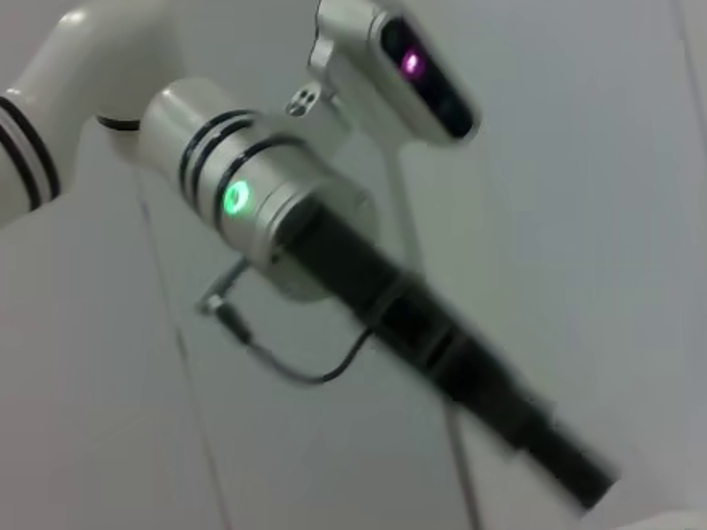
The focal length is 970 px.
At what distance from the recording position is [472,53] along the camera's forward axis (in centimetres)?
102.3

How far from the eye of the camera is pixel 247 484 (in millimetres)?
1480

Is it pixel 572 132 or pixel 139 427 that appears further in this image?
pixel 139 427

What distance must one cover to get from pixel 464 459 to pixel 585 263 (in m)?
0.649

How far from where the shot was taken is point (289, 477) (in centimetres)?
148.3

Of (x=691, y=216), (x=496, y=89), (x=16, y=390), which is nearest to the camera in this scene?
(x=691, y=216)

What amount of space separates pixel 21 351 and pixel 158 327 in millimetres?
199

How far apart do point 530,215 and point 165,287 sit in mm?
707

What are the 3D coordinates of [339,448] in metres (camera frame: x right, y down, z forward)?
(-0.022, 0.281, 1.489)

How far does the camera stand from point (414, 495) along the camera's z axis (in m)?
1.488

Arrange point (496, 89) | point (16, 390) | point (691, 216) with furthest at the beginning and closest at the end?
point (16, 390)
point (496, 89)
point (691, 216)

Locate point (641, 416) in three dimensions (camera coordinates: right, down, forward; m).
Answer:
(0.253, 0.133, 0.849)

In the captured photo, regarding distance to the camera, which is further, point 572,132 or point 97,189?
point 97,189

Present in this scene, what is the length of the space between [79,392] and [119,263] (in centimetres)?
20.2

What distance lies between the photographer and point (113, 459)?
1470 millimetres

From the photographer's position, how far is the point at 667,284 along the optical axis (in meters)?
0.758

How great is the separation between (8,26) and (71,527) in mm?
762

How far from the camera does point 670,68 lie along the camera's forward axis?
686 millimetres

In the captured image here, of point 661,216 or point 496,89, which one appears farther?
point 496,89

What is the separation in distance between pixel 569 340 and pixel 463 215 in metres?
0.262

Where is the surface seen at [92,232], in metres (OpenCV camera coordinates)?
(-0.398, -0.049, 1.509)

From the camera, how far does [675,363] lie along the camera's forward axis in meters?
0.772

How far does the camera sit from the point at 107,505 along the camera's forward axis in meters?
1.461
